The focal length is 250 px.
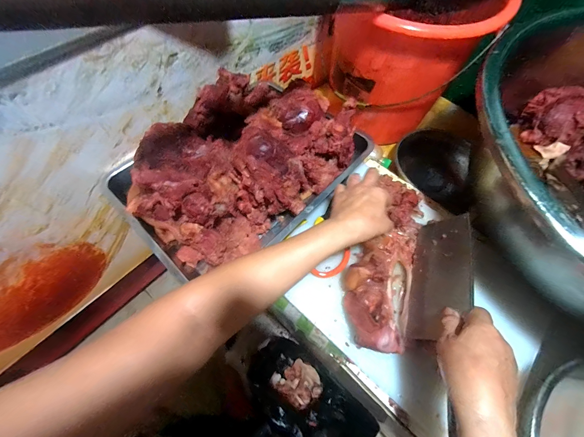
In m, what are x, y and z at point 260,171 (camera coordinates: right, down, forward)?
(-0.049, -0.073, 0.395)

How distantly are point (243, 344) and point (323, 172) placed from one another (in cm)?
81.8

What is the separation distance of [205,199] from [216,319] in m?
0.179

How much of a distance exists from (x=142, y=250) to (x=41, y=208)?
0.284 m

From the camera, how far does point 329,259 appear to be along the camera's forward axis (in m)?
0.455

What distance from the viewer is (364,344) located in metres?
0.348

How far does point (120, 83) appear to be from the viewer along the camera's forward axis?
41.8 centimetres

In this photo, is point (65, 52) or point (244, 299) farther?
point (65, 52)

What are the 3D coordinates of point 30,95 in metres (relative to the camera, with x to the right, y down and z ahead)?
(-0.360, -0.170, 0.349)

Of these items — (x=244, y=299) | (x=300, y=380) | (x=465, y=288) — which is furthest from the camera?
(x=300, y=380)

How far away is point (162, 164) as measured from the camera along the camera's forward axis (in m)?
0.398

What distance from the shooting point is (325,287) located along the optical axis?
43.4cm

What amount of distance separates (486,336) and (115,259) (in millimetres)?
771

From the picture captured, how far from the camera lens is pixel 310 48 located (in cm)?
73.1

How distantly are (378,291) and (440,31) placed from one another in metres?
0.472

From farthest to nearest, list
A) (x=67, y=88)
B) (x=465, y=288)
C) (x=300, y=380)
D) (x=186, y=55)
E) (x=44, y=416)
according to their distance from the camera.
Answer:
1. (x=300, y=380)
2. (x=186, y=55)
3. (x=67, y=88)
4. (x=465, y=288)
5. (x=44, y=416)

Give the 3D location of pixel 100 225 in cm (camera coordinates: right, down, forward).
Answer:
(-42.2, 1.5, 55.9)

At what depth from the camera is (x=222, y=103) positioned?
1.508 ft

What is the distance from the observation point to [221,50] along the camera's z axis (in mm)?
518

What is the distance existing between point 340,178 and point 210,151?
0.236 metres

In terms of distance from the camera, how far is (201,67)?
510mm

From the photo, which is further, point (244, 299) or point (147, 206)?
point (147, 206)

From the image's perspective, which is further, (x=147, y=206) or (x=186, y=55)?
(x=186, y=55)
